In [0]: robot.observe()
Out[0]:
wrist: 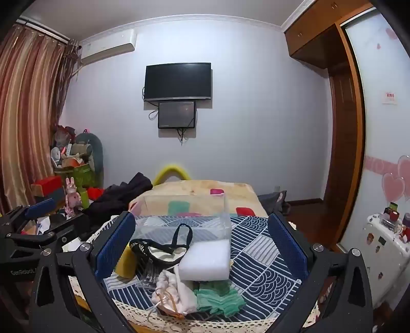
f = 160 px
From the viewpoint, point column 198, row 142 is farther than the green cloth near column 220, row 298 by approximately 1.50 m.
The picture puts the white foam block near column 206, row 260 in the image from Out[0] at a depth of 0.22 m.
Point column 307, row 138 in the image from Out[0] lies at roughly 1.67 m from the camera.
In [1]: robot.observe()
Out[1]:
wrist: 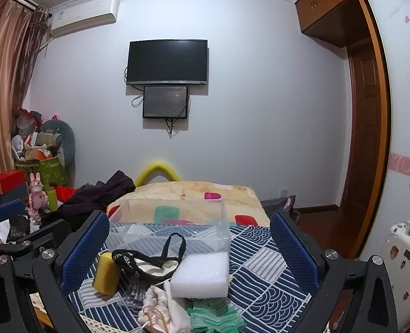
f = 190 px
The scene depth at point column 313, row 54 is 1.60 m.
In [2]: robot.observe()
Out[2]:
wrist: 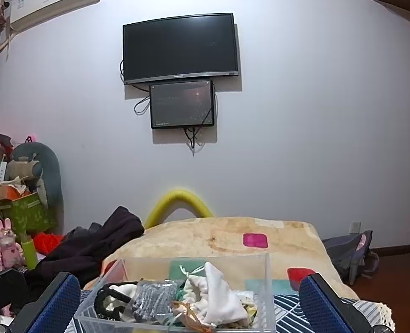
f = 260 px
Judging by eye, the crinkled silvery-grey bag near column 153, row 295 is 0.31 m from the camera.
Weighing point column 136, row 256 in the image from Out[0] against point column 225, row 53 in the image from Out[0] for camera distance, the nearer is point column 136, row 256 in the image from Out[0].
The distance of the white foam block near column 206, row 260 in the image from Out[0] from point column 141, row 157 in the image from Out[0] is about 1.66 m.
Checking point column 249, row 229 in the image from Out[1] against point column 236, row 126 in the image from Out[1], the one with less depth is point column 249, row 229 in the image from Out[1].
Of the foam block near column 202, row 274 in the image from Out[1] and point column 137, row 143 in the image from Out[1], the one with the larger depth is point column 137, row 143 in the image from Out[1].
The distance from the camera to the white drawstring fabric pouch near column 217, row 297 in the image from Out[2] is 0.26 m.
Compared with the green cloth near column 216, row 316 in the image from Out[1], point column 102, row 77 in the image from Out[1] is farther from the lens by 1.30 m.
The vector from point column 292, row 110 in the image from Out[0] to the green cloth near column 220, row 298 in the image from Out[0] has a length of 2.01 m.
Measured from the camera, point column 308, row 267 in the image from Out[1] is 0.07 m away.
